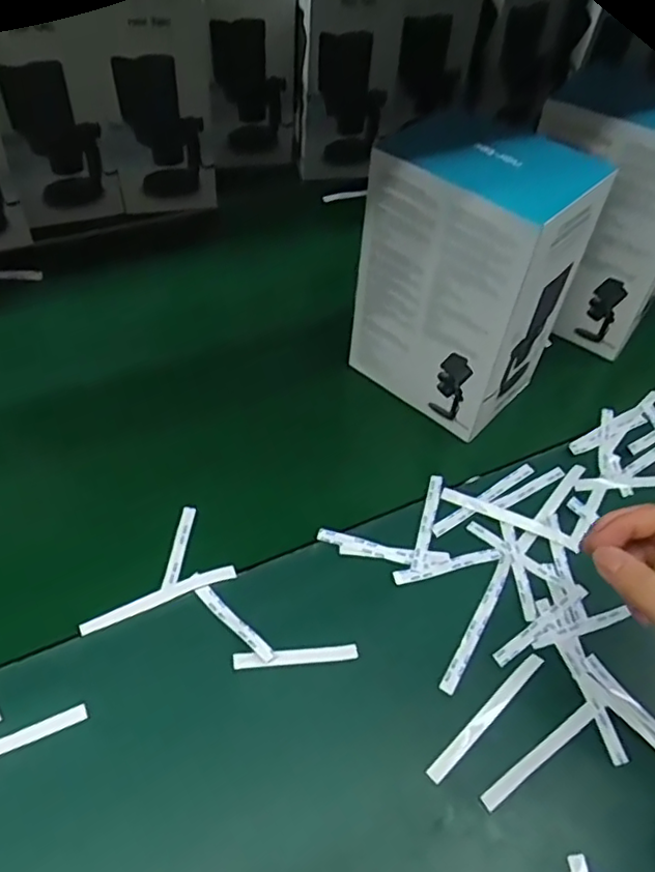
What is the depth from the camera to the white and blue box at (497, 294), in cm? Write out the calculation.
Opposite edges: (531, 133), (419, 412)
Real span across the view ≈ 26.7 cm
Apparent span = √((531 − 419)² + (412 − 133)²) = 301 px
Focal length ≈ 650 px
Distance from the camera = focal length × real span ÷ apparent span = 650 × 26.7 ÷ 301 = 57.7 cm
